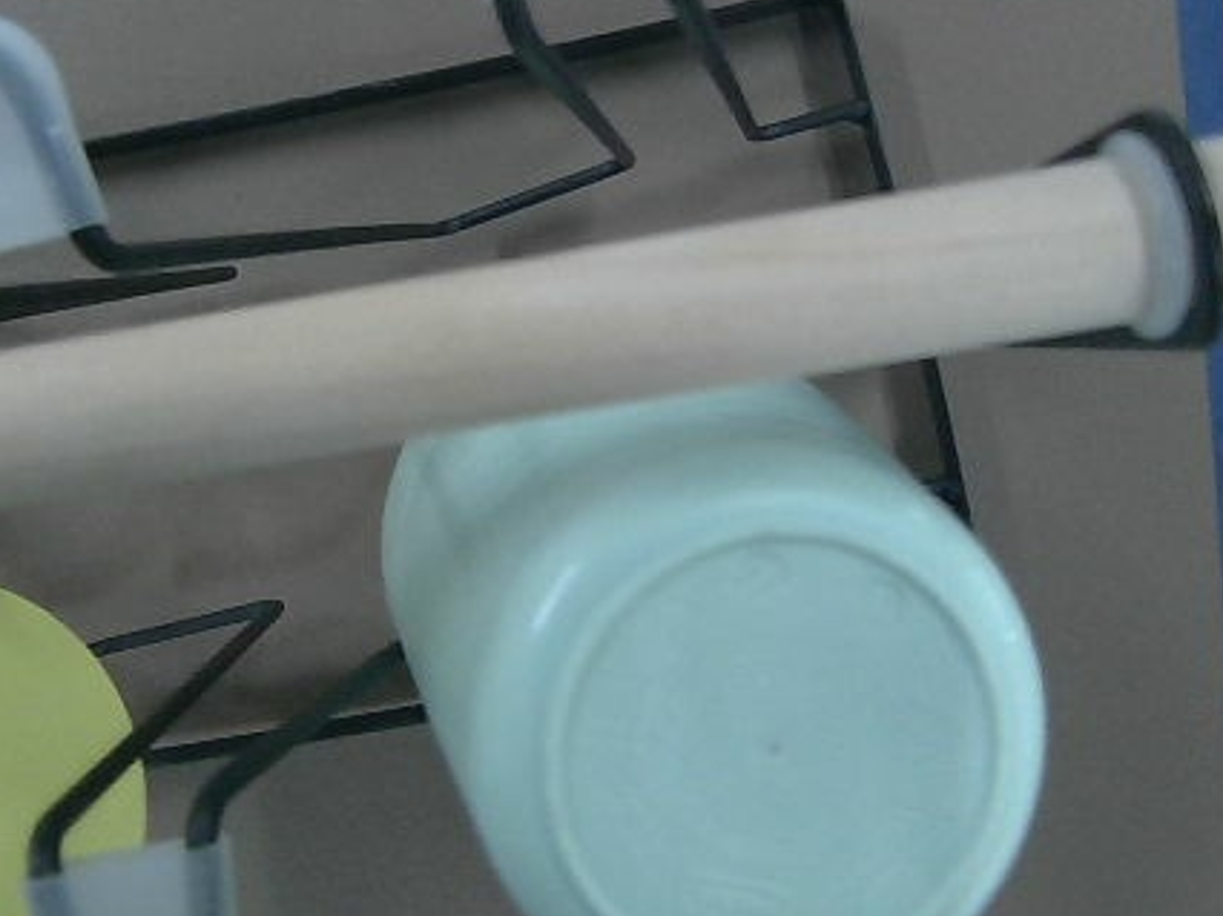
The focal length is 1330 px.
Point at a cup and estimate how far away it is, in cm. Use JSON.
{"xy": [727, 673], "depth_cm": 12.2}
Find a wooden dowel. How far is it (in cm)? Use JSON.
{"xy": [1029, 256], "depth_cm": 10.9}
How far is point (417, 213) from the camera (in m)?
0.293
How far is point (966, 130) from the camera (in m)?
0.283
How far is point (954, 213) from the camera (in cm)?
11.1
